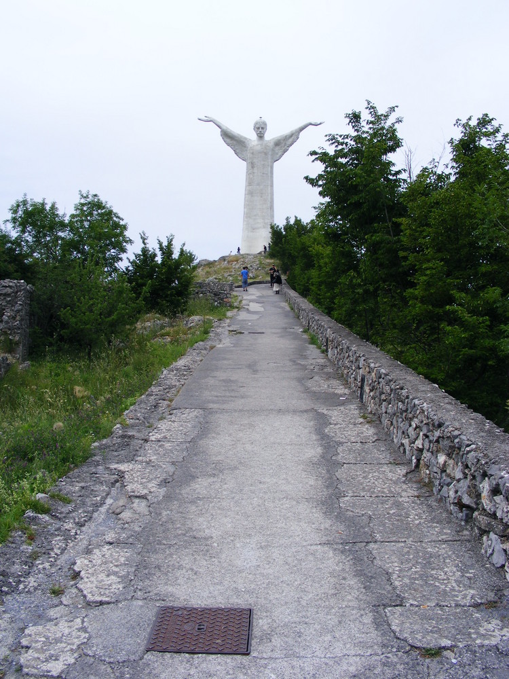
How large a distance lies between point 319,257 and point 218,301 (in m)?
7.69

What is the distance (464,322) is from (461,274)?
1065 mm

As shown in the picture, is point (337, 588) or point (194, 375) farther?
point (194, 375)

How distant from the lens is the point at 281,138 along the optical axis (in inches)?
1783

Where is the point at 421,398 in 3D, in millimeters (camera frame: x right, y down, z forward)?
(1626, 571, 5719)

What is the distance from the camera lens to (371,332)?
1465 cm

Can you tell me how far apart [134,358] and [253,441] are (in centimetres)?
830

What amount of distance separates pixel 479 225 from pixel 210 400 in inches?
186

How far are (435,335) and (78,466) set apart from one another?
7476 mm

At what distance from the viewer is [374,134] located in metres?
12.6

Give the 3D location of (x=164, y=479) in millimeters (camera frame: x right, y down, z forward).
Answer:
(-826, 1287, 5402)

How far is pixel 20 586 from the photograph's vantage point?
3574 mm

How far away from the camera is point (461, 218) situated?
9227 millimetres

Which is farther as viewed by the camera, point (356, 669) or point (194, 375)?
point (194, 375)

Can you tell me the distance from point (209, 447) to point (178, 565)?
99.5 inches

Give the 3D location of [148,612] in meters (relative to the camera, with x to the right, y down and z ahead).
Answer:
(-0.61, 1.56, 3.37)

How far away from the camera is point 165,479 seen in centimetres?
540

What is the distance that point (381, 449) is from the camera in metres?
6.24

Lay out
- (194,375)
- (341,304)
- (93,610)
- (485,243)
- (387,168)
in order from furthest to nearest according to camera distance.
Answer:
(341,304), (387,168), (194,375), (485,243), (93,610)

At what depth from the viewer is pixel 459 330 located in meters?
8.43

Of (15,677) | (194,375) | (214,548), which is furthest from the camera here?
(194,375)

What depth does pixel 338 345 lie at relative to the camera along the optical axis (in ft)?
35.6

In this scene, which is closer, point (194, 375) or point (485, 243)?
point (485, 243)
